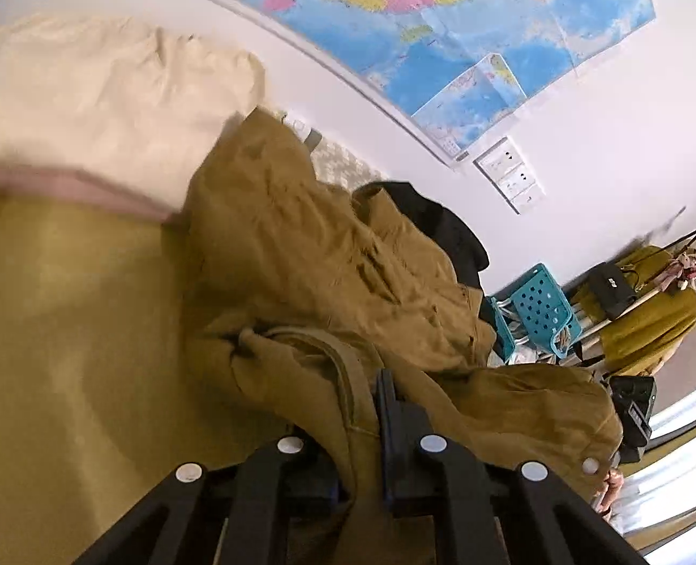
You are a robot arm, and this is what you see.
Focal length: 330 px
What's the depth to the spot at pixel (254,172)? 232 millimetres from the camera.
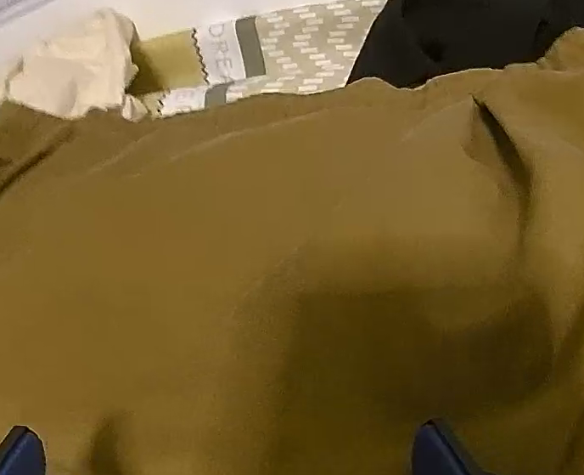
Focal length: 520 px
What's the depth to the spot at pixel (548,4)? 311 millimetres from the camera.
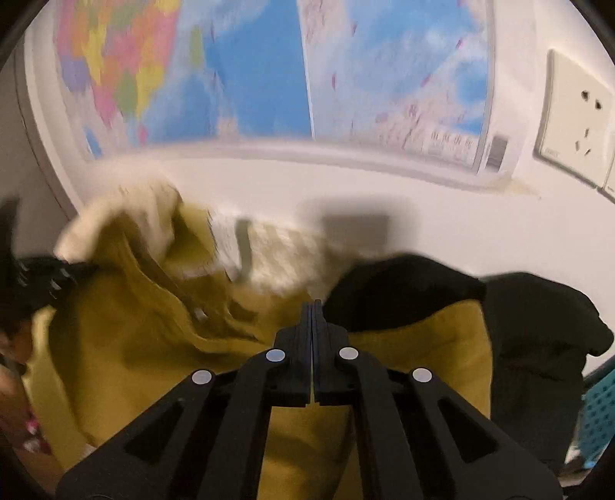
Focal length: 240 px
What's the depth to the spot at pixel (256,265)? 323 millimetres from the camera.
